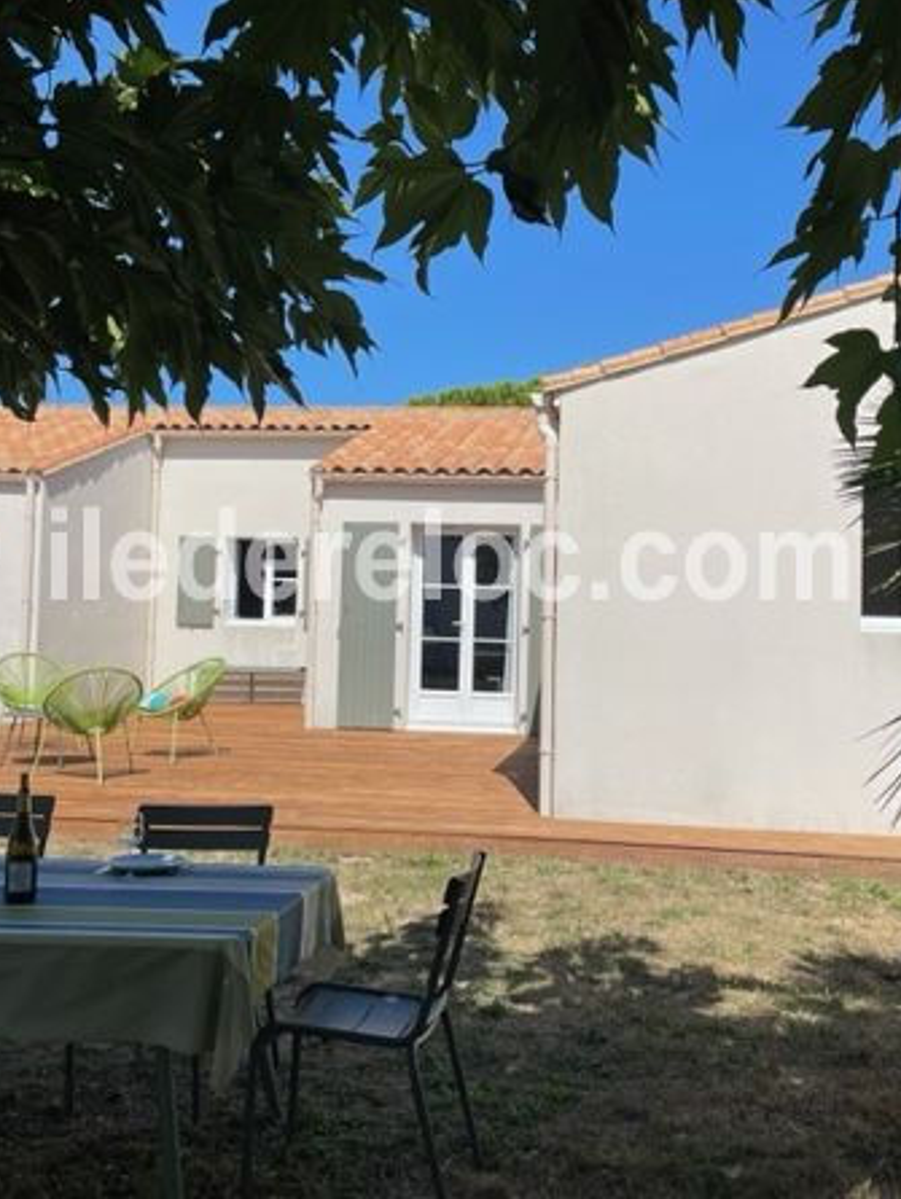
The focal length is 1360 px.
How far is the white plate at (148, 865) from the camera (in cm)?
478.9
